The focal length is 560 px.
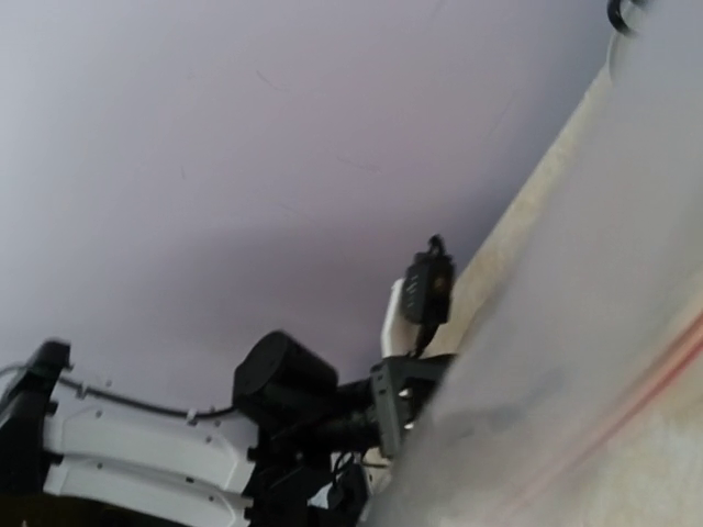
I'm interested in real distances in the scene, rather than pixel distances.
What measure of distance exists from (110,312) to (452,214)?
43.6 cm

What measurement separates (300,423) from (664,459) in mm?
267

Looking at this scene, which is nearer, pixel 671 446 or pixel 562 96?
pixel 671 446

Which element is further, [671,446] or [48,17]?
[48,17]

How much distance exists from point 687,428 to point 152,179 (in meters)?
0.551

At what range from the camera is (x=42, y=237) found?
2.001 feet

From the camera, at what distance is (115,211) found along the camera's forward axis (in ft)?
1.991

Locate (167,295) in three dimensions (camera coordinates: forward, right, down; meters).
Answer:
(0.667, -0.218, 0.039)

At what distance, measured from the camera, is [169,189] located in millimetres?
602

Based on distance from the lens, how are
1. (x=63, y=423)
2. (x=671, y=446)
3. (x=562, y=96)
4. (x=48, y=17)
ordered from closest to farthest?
(x=671, y=446), (x=63, y=423), (x=48, y=17), (x=562, y=96)

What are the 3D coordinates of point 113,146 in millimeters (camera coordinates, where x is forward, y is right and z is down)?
(572, -251, -127)

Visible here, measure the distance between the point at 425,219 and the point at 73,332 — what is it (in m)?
0.466

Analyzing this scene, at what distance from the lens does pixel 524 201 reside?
0.594 m

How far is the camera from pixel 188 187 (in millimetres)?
604

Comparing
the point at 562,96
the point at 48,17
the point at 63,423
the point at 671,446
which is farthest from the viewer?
the point at 562,96

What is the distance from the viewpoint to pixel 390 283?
695mm

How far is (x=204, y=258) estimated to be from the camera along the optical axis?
2.128ft

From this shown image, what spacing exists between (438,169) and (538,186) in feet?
0.377

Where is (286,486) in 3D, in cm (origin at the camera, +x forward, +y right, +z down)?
(45.5, -5.1, 18.9)

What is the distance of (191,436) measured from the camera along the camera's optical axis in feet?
1.430

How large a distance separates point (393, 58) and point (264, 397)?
14.44 inches

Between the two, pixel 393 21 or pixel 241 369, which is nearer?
pixel 241 369

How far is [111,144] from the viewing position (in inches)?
22.45
